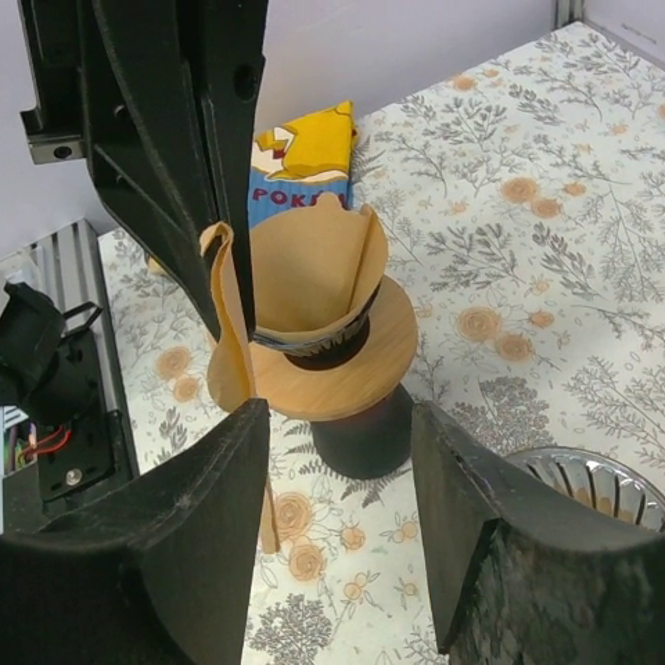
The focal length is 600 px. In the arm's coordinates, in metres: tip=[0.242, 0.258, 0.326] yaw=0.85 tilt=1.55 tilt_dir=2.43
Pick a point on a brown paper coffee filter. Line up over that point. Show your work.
Brown paper coffee filter: at (317, 245)
Spot straight below the gripper: (457, 660)
Offset right in the picture ~ -0.043 m
Offset up in the picture ~ 0.195 m
Picture right, in the arm's axes = (cos(yaw), sin(yaw)) = (cos(0.85), sin(0.85)) = (0.660, 0.751)
Picture up, in the arm's axes = (-sin(yaw), cos(yaw)) = (-0.751, 0.660)
Move = offset right * picture right + offset up * picture up = -0.043 * (0.660, 0.751) + 0.195 * (-0.751, 0.660) = (-0.175, 0.096) m
Goal = tip + move = (0.242, 0.258) + (-0.175, 0.096) = (0.067, 0.354) m
Length of the move = sqrt((-0.175)**2 + 0.096**2) = 0.200 m
Lined up to begin with (within 0.02 m)? 0.200 >= 0.02, so no
